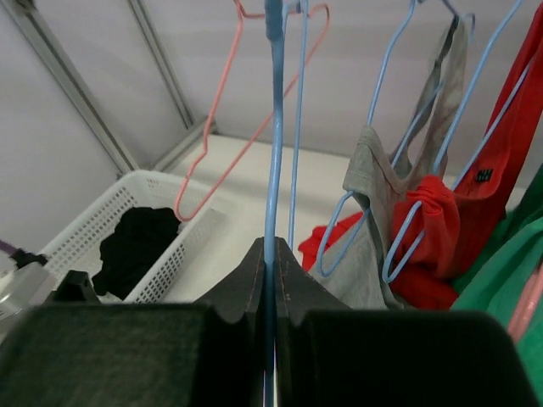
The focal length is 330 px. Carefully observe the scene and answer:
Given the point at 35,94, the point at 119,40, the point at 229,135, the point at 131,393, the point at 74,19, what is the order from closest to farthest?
the point at 131,393 → the point at 35,94 → the point at 74,19 → the point at 119,40 → the point at 229,135

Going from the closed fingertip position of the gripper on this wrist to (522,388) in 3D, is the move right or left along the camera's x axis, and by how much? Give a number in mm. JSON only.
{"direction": "right", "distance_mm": 24}

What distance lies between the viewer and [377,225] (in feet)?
0.92

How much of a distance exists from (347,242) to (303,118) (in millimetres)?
415

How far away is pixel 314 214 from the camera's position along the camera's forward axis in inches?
27.10

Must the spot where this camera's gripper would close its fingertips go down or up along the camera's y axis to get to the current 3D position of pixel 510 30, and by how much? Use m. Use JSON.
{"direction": "up", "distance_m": 0.286}

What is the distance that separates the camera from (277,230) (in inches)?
26.69

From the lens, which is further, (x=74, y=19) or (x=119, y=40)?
(x=119, y=40)

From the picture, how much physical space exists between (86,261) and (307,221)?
18.37 inches

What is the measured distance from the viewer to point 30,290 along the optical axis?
0.23 metres

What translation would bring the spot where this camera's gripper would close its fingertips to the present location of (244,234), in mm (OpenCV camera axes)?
(-56, 38, 538)

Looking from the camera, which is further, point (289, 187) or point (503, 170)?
point (289, 187)

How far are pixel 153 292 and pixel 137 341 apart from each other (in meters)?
0.59

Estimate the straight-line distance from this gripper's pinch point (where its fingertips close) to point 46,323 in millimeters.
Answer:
118

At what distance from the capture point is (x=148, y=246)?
0.61m

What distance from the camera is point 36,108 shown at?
26.26 inches

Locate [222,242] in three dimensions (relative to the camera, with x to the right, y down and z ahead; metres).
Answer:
(-0.103, 0.071, 0.687)

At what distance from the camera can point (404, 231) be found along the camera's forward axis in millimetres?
218

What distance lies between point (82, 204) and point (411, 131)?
30.16 inches

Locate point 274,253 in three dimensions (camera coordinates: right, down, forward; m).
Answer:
(0.001, 0.016, 0.120)

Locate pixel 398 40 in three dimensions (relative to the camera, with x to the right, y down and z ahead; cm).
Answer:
(22.3, -29.7, 58.2)

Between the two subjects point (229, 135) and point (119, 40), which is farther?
point (229, 135)

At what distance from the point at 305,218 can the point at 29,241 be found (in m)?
0.61

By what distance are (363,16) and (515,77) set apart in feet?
1.05

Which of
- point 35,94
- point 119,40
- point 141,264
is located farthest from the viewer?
point 119,40

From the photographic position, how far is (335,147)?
834mm

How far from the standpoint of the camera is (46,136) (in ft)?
2.28
